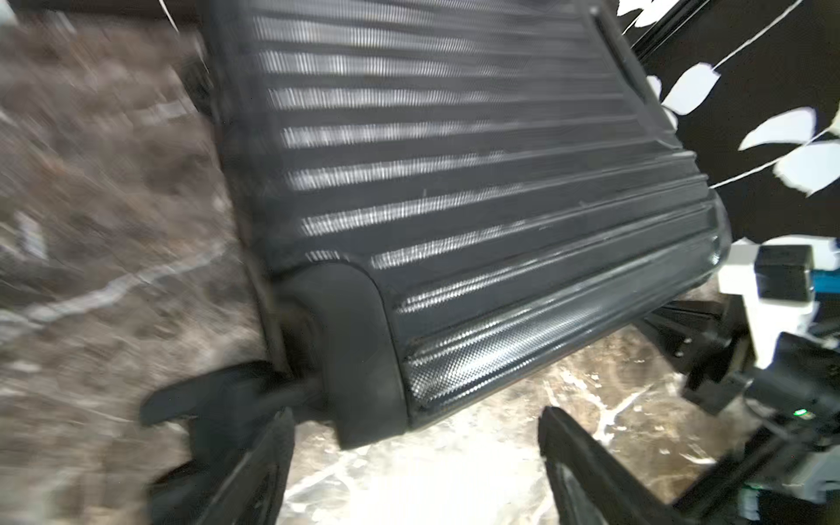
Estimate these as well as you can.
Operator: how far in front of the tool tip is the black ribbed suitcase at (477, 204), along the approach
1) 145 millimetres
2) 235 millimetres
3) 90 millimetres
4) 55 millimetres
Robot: 3) 90 millimetres
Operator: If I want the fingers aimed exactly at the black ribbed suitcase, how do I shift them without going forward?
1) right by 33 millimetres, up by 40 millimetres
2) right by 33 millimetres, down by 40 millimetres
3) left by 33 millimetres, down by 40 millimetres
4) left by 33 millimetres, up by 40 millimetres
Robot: 1) right by 33 millimetres, up by 40 millimetres
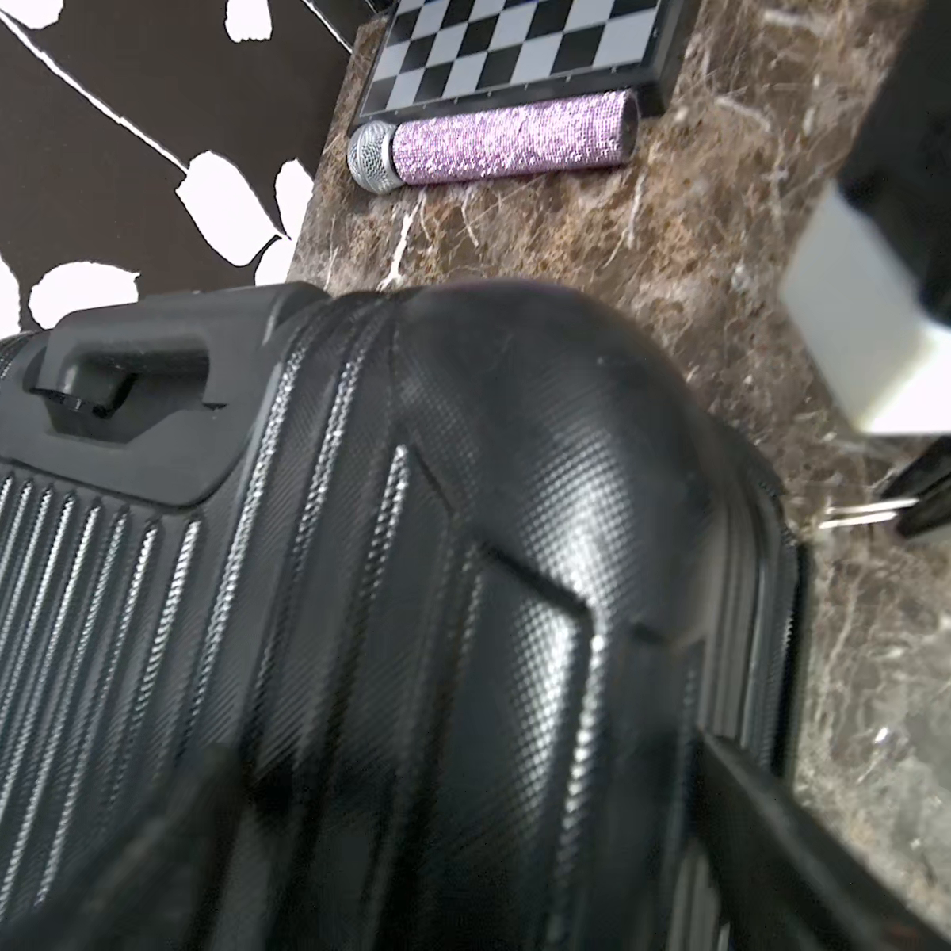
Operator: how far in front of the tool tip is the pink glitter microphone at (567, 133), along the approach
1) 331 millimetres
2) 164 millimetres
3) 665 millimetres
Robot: 1) 331 millimetres
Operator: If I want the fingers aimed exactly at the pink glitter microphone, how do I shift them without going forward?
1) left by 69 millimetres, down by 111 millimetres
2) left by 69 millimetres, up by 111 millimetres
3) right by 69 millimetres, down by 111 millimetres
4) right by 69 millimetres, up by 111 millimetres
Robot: 4) right by 69 millimetres, up by 111 millimetres
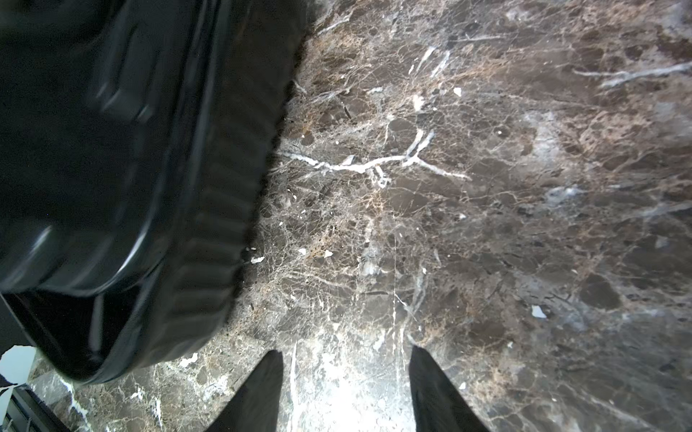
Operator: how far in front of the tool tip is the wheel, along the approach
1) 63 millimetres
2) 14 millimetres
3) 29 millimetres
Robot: 1) 63 millimetres
